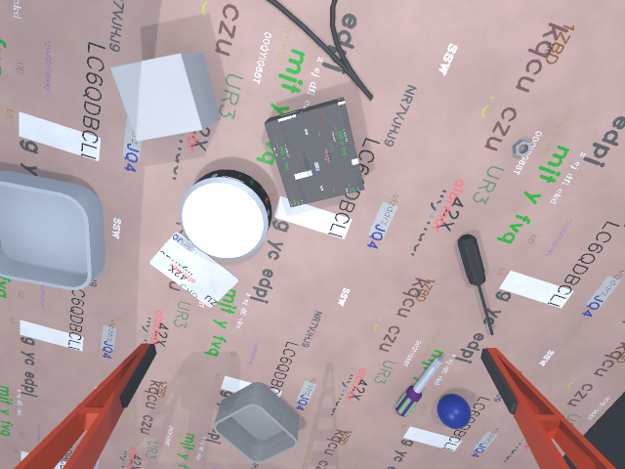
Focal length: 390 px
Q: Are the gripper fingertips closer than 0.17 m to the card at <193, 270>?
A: no
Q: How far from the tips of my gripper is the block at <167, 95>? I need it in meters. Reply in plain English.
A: Distance from the fingertips to the block at <167, 95>: 0.248 m.
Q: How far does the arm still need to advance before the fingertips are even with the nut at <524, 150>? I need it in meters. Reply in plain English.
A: In the gripper's forward direction, the gap from the tips to the nut at <524, 150> measures 0.255 m.
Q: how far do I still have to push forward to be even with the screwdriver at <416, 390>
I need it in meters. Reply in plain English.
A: The screwdriver at <416, 390> lies ahead of the gripper tips, along the gripper axis, by 0.248 m.
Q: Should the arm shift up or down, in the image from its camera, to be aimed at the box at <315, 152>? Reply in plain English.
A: Going by the hand-eye camera, the hand must shift toward the box at <315, 152> up.
